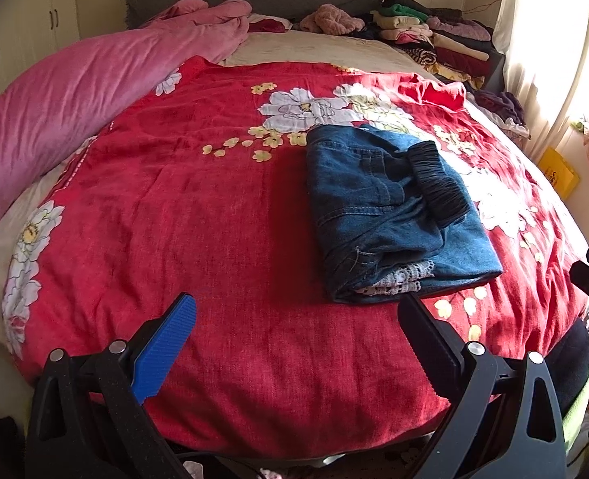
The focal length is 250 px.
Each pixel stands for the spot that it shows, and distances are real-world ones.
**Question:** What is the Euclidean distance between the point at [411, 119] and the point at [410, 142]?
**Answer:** 158 mm

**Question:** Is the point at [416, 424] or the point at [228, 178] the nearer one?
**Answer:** the point at [416, 424]

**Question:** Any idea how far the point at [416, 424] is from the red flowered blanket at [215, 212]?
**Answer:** 261 mm

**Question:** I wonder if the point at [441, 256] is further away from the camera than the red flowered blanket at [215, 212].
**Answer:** no

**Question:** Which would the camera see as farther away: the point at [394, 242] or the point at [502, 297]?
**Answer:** the point at [502, 297]

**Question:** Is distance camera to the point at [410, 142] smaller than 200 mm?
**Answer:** no

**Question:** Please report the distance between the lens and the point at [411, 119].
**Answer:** 397 mm

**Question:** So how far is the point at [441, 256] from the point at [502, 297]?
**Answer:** 94 mm

